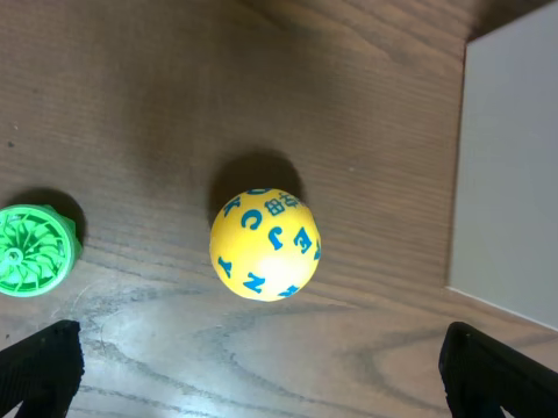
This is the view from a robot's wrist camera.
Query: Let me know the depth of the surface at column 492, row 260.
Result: About 261mm.
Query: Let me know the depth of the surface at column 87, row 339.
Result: About 234mm.
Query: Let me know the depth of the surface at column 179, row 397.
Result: About 252mm.
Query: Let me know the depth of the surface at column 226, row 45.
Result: About 245mm.
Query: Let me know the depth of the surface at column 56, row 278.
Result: About 205mm.
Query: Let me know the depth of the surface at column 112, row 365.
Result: About 239mm.
